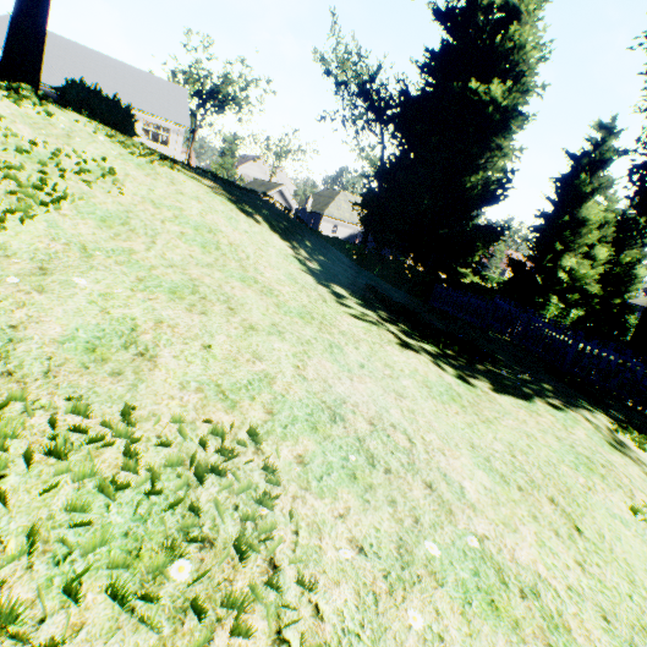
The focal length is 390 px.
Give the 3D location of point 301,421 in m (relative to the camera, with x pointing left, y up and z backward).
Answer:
(0.15, -0.67, -2.69)

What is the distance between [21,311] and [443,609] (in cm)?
294

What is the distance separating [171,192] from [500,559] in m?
6.51

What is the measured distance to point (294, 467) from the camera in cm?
219

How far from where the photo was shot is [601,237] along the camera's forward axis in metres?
33.2

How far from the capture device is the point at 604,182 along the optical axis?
2983 cm

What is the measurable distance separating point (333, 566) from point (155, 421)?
1.15 m

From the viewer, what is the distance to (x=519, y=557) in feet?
7.34

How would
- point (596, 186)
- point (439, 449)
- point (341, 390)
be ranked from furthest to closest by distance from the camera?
1. point (596, 186)
2. point (341, 390)
3. point (439, 449)

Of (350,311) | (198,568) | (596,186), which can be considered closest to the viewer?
(198,568)

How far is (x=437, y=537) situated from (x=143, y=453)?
1578 mm

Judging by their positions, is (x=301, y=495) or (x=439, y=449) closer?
(x=301, y=495)

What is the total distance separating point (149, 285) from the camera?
3.71 meters

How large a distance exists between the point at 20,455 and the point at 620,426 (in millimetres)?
7276

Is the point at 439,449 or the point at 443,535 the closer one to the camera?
the point at 443,535

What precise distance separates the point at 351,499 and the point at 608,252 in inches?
1619

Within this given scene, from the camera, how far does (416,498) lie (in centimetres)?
230

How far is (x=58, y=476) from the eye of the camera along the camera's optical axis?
1645 mm

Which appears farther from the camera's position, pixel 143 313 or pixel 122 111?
pixel 122 111

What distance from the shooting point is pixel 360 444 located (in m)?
2.65

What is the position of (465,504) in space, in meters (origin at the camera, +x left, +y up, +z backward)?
(-0.91, -1.16, -2.47)

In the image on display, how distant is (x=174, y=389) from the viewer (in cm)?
250

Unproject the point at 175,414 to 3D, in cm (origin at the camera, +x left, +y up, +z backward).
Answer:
(84, -52, -228)
